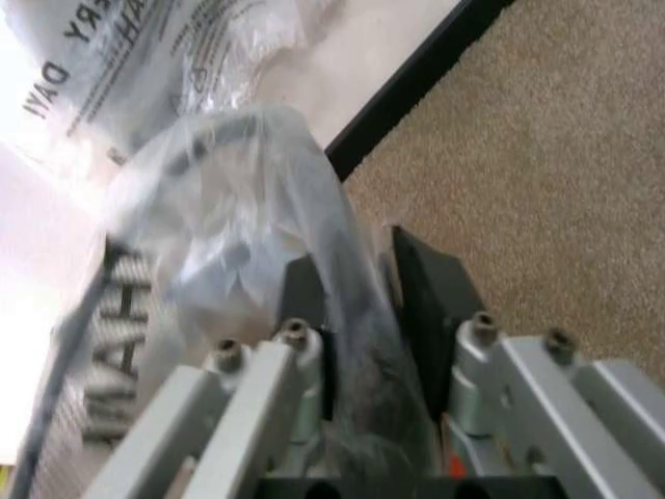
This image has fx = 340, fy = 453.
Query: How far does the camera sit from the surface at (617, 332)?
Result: 0.268 m.
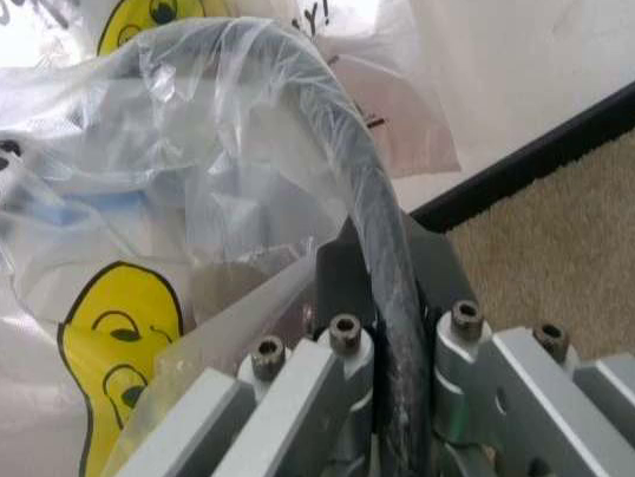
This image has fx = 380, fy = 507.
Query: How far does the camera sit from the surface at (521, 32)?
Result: 0.388 m.
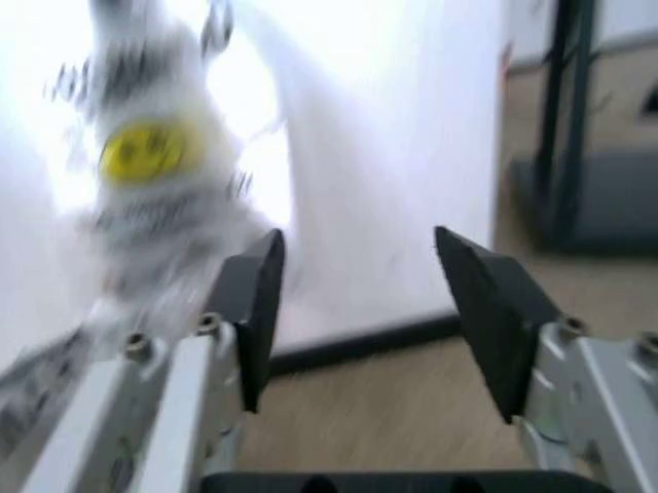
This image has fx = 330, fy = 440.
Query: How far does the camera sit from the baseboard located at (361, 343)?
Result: 0.638 m.
